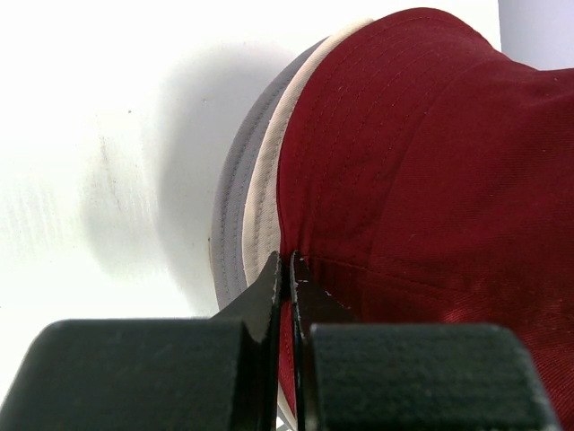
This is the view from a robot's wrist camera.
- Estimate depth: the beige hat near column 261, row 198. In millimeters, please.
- The depth is 149 mm.
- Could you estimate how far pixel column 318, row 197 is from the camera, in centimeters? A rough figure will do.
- Maybe 14 cm.
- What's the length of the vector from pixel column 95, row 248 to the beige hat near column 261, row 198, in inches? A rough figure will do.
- The distance is about 5 in.
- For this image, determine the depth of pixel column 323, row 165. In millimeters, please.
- 142 mm.
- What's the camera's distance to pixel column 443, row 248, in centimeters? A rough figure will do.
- Looks like 11 cm.
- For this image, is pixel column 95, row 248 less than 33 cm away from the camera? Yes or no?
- Yes.
